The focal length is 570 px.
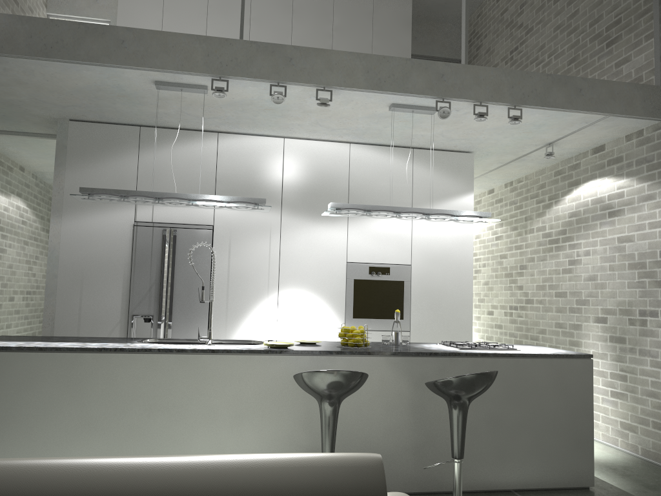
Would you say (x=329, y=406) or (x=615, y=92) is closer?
(x=329, y=406)

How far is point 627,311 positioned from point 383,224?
2484mm

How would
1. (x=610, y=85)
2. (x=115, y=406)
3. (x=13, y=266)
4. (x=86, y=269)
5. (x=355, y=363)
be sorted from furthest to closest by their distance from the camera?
(x=13, y=266) → (x=86, y=269) → (x=610, y=85) → (x=355, y=363) → (x=115, y=406)

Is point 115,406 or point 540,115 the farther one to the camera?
point 540,115

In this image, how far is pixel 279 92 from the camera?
4427mm

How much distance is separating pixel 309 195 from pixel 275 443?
111 inches

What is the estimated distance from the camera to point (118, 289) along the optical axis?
552 centimetres

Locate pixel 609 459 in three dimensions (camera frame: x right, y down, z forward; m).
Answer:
(2.46, 1.87, 5.05)

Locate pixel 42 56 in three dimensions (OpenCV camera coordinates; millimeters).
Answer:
(-2073, -1380, 4127)

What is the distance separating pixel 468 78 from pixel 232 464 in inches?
146

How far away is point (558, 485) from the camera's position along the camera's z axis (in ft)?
13.6

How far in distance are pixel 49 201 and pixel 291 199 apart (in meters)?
2.59

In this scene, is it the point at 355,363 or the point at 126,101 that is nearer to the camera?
the point at 355,363

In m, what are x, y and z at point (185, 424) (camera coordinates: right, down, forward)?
(-0.94, 1.15, 3.72)

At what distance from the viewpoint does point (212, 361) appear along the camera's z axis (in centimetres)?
378

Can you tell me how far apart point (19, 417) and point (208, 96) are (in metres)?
2.80

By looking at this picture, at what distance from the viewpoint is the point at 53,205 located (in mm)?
5472

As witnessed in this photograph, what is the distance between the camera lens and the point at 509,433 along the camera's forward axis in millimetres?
4121

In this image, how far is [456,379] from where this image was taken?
133 inches

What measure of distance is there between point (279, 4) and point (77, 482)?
7.59 metres

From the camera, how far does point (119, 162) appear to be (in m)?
5.61

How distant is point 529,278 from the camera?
23.4 ft

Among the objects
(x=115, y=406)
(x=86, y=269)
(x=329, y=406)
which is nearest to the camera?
(x=329, y=406)
